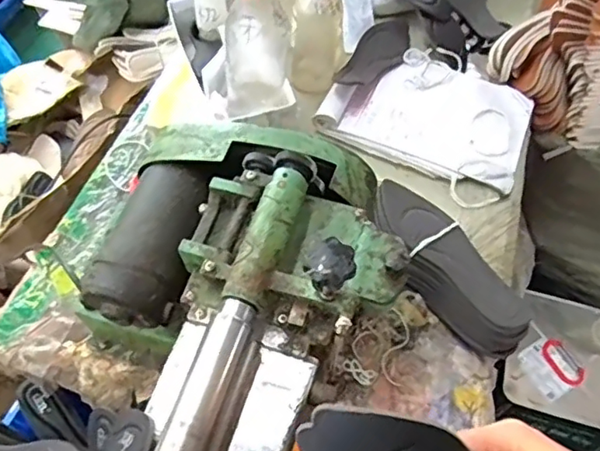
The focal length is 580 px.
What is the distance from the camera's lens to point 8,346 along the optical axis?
0.70m

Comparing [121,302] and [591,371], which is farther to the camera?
[591,371]

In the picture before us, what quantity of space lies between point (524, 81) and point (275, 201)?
62.4 centimetres

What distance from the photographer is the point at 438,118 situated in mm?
900

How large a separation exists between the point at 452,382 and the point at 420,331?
7.0cm

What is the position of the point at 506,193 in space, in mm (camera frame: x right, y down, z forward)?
(299, -47, 839)

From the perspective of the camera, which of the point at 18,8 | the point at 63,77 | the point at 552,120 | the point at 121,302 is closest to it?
the point at 121,302

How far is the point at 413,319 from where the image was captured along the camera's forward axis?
703 mm

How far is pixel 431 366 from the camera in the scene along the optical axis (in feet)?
2.30

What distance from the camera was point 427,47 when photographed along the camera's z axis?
38.12 inches

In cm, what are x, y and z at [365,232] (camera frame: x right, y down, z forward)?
(6.1, 0.7, 53.9)

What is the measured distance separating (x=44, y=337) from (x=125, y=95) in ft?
2.88

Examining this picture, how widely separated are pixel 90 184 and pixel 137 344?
0.26 m

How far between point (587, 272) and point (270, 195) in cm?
86.7

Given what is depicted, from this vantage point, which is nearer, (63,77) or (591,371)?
(591,371)

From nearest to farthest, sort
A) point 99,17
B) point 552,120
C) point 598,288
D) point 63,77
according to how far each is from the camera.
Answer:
point 552,120
point 598,288
point 99,17
point 63,77

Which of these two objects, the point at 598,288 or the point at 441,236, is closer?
the point at 441,236

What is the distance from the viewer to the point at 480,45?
1.01 metres

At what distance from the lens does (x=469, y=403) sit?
2.226 ft

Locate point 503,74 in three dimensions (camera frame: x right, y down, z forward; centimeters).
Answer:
(33.2, -24.7, 94.3)

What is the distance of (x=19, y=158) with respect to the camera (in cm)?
126.4

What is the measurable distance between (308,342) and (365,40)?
0.62 meters

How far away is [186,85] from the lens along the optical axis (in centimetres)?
90.2
